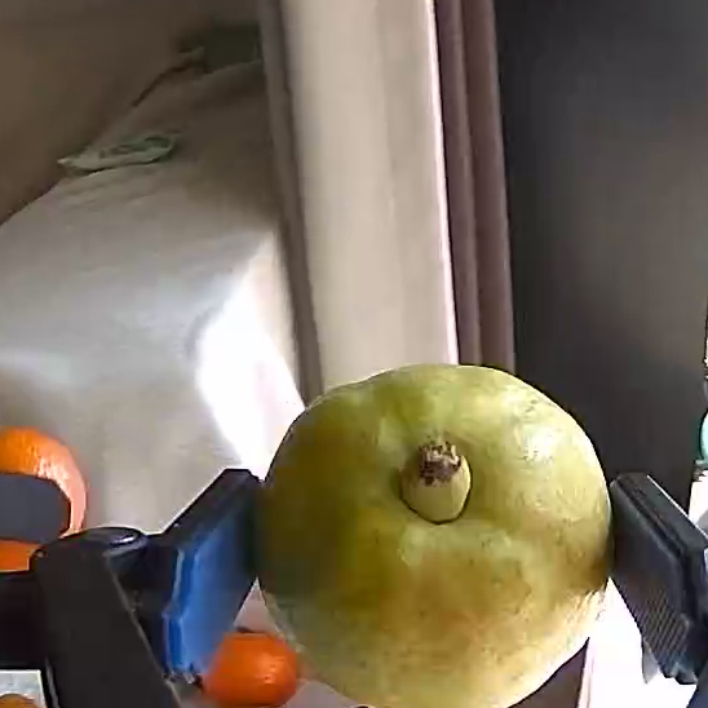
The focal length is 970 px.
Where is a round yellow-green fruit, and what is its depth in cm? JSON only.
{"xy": [434, 543], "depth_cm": 11.0}
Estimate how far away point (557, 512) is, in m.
0.114
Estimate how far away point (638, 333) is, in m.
1.088
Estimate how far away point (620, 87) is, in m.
0.963
